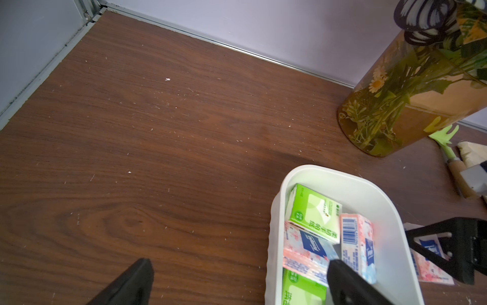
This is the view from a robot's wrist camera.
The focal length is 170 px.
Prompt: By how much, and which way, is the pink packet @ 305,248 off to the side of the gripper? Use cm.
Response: right: 7.0 cm

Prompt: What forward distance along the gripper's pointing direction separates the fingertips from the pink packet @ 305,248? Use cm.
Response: approx. 7.1 cm

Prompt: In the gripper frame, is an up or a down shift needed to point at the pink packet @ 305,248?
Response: down

